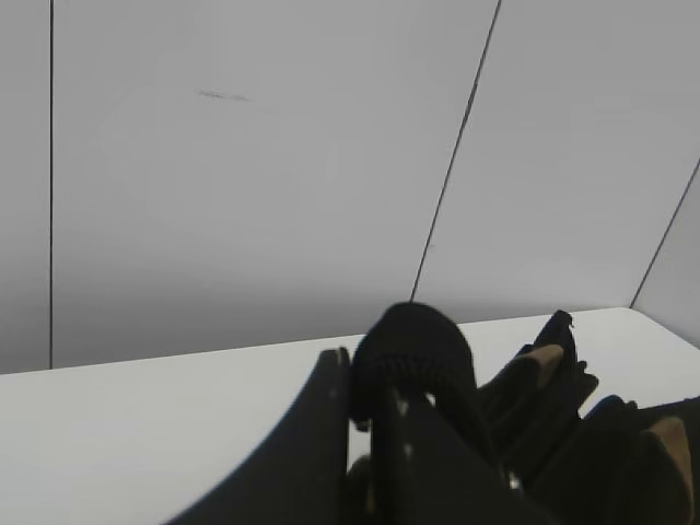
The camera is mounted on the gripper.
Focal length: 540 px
point (370, 119) depth estimate ... 588mm.
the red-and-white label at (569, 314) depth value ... No red-and-white label in view.
